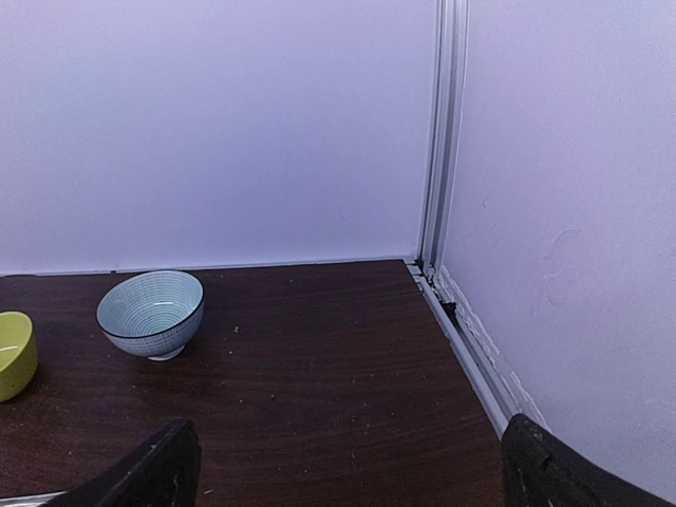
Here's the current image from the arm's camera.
### Could you estimate how far the point at 105,191 is from the camera (cm)? A rough figure will do. Just the number.
42

### What's the camera depth reading for the point at 515,173 (cm)? A rough figure will do. Just the number.
33

### What depth would a depth sensor at the camera report for the point at 603,207 (cm)? A rough figure will do. Just the number.
22

